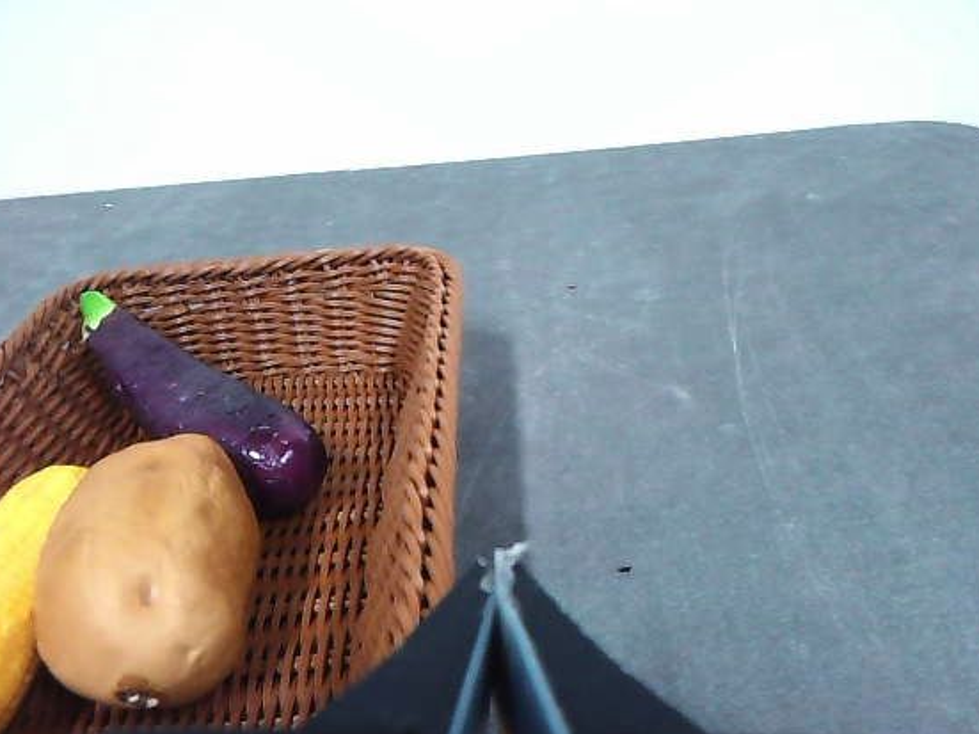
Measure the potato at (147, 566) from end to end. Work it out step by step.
Actual span ≈ 8.1 cm
Endpoints: (124, 706), (168, 440)
Span in pixels = √((168 - 124)² + (706 - 440)²) = 270 px
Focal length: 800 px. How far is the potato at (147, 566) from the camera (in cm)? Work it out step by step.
Depth = focal length × actual span / span in pixels = 800 × 8.1 / 270 = 24.0 cm
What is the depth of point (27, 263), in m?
0.584
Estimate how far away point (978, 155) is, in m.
0.621
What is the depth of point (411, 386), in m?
0.343
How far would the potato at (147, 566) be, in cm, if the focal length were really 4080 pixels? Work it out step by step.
Depth = focal length × actual span / span in pixels = 4080 × 8.1 / 270 = 122.4 cm
